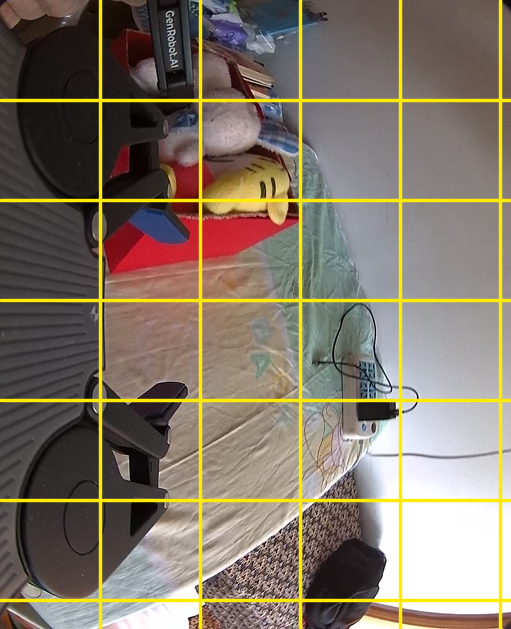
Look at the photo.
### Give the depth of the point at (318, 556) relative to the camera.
56.3 cm

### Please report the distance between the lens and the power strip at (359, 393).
51.4 cm

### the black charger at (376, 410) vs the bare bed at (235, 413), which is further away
the black charger

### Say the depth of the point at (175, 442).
29.7 cm

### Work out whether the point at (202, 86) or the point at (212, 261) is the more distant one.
the point at (212, 261)

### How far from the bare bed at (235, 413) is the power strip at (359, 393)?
26.8 cm

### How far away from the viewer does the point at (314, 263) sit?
56.2 cm

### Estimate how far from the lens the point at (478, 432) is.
49.5 cm

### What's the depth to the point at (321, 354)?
51.1 cm

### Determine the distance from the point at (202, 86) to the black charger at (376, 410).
55.1 cm

